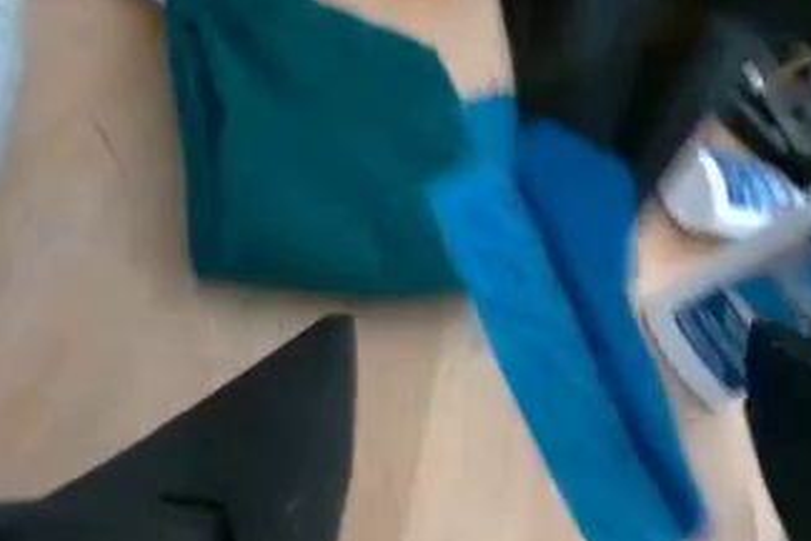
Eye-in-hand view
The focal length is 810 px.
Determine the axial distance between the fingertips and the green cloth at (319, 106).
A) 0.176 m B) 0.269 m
A

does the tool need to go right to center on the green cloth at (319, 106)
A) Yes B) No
B

